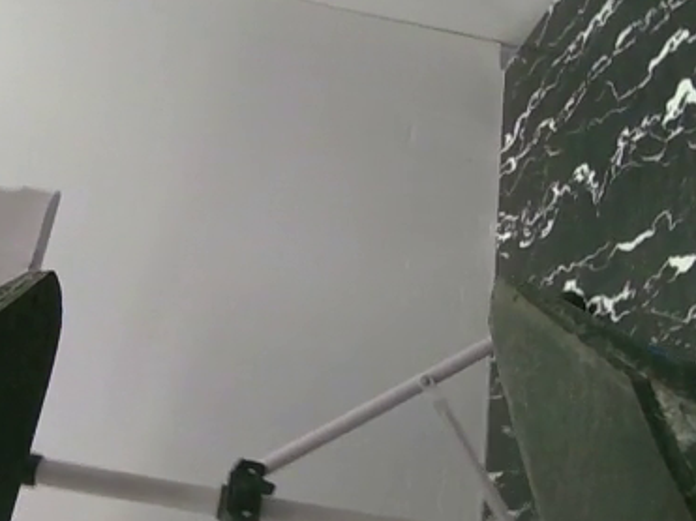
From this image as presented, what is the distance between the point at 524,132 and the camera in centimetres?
85.4

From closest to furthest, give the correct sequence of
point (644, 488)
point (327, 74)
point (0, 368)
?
point (644, 488), point (0, 368), point (327, 74)

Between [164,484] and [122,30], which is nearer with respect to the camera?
[164,484]

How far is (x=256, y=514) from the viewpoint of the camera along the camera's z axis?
539 mm

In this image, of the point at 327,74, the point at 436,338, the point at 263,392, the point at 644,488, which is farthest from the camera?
the point at 327,74

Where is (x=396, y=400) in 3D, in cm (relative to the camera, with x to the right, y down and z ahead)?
(3.7, 10.9, 59.7)

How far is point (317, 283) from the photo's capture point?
2.736 ft

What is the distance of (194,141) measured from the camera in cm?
85.1

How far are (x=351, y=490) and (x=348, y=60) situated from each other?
1.682 feet

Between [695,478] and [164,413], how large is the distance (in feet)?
2.400

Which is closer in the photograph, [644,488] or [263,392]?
[644,488]

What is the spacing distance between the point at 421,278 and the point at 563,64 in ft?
0.918

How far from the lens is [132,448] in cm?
74.9

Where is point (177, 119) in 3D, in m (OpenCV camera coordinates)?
(-0.204, -0.169, 0.855)

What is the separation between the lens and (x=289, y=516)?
545 millimetres

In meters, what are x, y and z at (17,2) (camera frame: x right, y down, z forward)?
(-0.406, -0.317, 0.849)

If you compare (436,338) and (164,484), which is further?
(436,338)

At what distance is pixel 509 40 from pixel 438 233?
295mm

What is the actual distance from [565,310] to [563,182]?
63.4 cm

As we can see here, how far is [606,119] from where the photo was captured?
663 millimetres

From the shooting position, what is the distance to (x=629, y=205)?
0.599 metres

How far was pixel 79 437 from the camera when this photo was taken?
29.18 inches

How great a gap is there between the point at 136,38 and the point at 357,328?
444mm
